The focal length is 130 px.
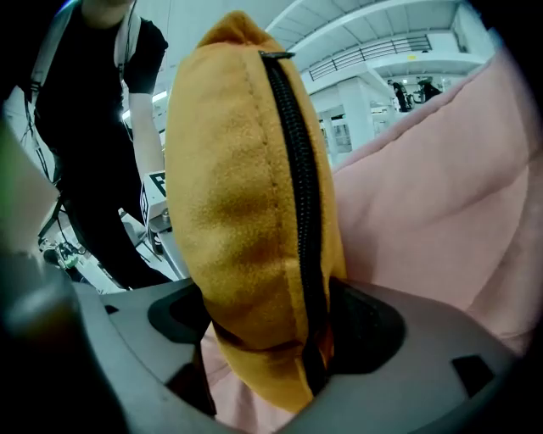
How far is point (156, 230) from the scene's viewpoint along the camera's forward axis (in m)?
0.137

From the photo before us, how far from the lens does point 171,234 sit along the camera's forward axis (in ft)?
0.488

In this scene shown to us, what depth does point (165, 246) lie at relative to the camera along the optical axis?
13.0 cm
